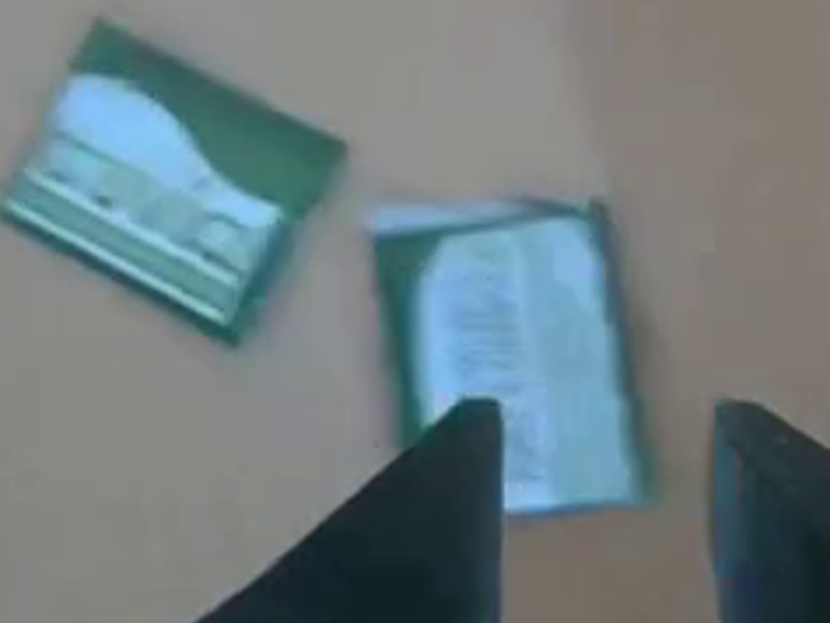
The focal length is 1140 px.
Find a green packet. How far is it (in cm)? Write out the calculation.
Pixel: (513, 341)
Opposite edges: (492, 200), (527, 513)
Size in pixels = √((527 - 492)² + (513 - 200)²) = 315 px
True size ≈ 5.1 cm
Depth = focal length × true size / size in pixels = 1140 × 5.1 / 315 = 18.5 cm
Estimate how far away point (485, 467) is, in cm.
9.5
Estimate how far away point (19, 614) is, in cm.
19.0
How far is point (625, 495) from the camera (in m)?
0.179
